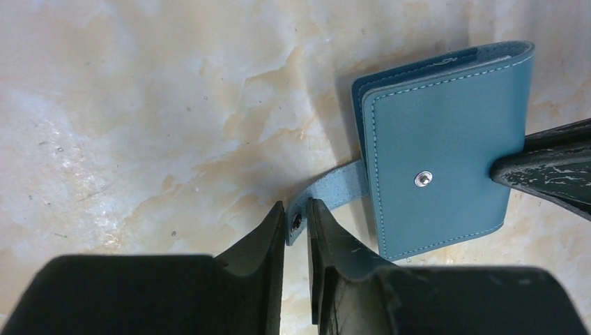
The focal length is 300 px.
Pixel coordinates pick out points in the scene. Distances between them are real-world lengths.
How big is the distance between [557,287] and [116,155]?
0.462ft

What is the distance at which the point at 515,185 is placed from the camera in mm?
147

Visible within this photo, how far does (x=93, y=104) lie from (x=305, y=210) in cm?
10.4

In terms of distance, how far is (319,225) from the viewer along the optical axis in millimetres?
109

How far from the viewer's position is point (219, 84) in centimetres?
12.8

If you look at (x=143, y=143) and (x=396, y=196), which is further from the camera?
(x=396, y=196)

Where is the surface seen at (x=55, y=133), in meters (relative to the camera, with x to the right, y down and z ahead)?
(-0.096, -0.013, 0.116)

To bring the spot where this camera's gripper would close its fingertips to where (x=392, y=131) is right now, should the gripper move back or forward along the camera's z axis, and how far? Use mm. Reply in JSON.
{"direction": "back", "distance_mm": 19}

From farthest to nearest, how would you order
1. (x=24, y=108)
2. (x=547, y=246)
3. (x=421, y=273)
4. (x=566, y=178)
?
(x=547, y=246)
(x=566, y=178)
(x=24, y=108)
(x=421, y=273)

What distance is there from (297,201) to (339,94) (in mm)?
57

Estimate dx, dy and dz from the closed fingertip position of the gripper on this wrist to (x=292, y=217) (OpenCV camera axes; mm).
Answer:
(-4, 6, 6)

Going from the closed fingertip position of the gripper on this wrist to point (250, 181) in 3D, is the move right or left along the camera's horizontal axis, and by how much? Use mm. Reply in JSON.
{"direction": "left", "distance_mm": 24}

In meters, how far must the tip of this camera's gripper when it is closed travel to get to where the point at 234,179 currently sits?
0.04

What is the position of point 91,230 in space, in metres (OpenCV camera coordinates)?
(-0.092, 0.028, 0.131)

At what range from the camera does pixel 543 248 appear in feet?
0.76

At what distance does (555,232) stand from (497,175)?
135 millimetres

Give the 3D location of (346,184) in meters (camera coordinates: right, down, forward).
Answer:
(0.024, 0.009, 0.160)

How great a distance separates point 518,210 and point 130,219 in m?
0.24

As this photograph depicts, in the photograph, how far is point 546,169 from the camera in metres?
0.14

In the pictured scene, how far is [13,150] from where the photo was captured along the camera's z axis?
114 millimetres

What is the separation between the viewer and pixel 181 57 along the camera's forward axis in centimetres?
12.0

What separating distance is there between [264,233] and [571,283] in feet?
0.99

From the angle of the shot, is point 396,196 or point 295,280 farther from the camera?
point 295,280

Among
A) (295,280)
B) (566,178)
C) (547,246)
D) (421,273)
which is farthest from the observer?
(547,246)

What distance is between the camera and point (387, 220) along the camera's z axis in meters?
0.15

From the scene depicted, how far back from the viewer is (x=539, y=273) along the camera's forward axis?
33 mm

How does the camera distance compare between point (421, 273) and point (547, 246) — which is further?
point (547, 246)
